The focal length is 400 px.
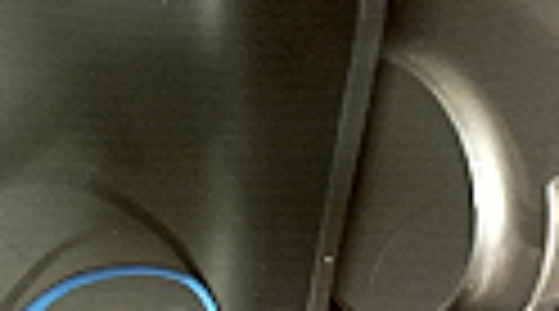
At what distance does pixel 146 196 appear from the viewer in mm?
147

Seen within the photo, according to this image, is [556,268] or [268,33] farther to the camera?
[268,33]

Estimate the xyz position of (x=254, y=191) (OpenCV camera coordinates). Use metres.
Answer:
(-0.010, 0.014, 0.156)

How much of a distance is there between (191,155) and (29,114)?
56mm

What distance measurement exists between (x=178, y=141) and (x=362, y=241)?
78mm

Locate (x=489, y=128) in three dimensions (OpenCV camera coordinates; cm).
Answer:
(5.4, -0.7, 11.2)

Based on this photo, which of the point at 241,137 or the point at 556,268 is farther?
the point at 241,137

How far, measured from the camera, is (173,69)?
0.140 metres

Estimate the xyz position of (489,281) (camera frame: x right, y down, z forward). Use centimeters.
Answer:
(5.7, 3.5, 11.6)

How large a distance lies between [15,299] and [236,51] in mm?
118

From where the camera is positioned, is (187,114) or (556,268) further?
(187,114)

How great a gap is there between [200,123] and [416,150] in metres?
0.074

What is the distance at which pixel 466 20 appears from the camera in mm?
117

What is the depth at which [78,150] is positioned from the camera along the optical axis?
0.431 feet

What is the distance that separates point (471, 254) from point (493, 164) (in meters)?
0.026

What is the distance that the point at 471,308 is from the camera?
12.1 centimetres

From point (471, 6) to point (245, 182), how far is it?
0.091 meters

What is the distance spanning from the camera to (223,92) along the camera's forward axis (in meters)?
0.147

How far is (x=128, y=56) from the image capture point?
0.132m

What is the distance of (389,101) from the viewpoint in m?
0.134

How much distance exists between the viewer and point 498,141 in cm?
11.1
